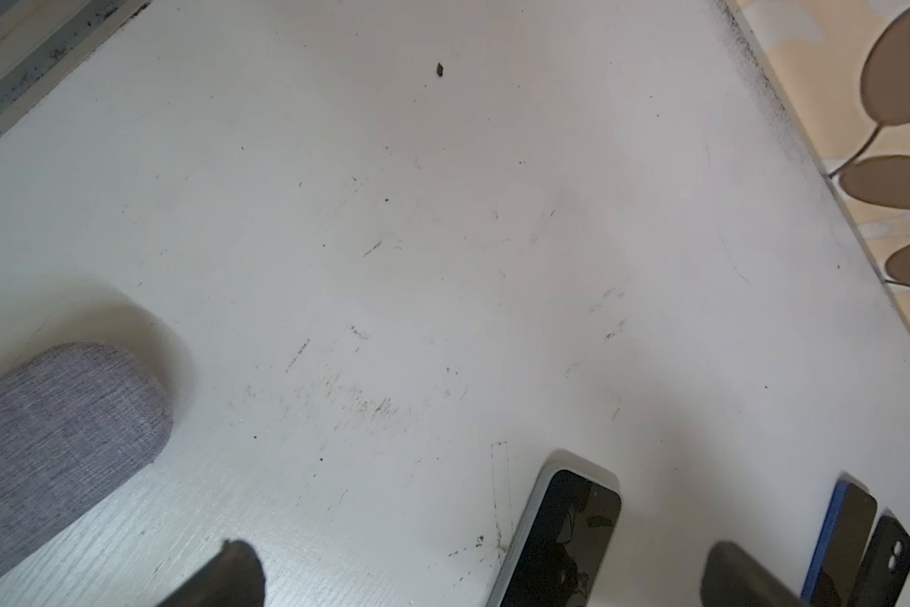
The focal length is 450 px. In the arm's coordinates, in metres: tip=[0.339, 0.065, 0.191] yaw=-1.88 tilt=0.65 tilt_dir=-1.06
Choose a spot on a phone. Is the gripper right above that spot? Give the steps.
Phone: at (537, 602)
Going straight down, the gripper lands at: (330, 406)
Error right in the picture ≈ 0.137 m
Error up in the picture ≈ -0.140 m
Picture right, in the arm's axes = (cos(yaw), sin(yaw)) = (cos(-1.88), sin(-1.88)) = (-0.304, -0.953)
Picture up, in the arm's axes = (-sin(yaw), cos(yaw)) = (0.953, -0.304)
Move = error right × picture right + error up × picture up = 0.137 × (-0.304, -0.953) + (-0.140) × (0.953, -0.304) = (-0.175, -0.088) m
Goal = tip + move = (0.339, 0.065) + (-0.175, -0.088) = (0.164, -0.023) m
Length of the move = √((-0.175)² + (-0.088)²) = 0.196 m
Lined up (within 0.02 m)? 0.196 ≥ 0.02, so no
